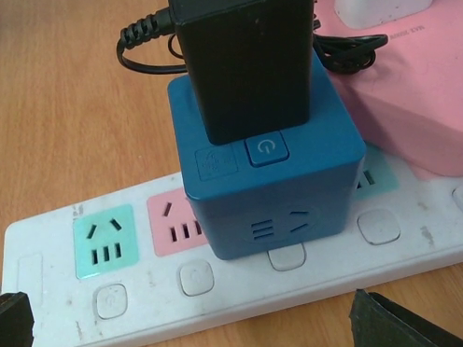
Operator: Taking x as the pixel column, increasing rightward, which object would argmax over x return: the power button located at column 266, row 148 or the socket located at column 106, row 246?
Robot: the power button
Operator: If someone blew on the socket from the side facing away from the middle of the photo, which way would it drift in the image, right or left?
Robot: right
Operator: Going from the top of the image toward the bottom, which do you get to later: the socket or the power button located at column 266, row 148?
Robot: the socket
Operator: Which of the power button located at column 266, row 148 or the socket has the larger y coordinate if y increases upward in the image?
Robot: the power button
Operator: In 'the power button located at column 266, row 148 is ___ the camera than the socket', which phrase, closer to or farther from, would make the sentence wrong?
Robot: farther from
Operator: Which of the socket or the power button located at column 266, row 148 could the wrist camera touch with a longer straight move?
Robot: the socket
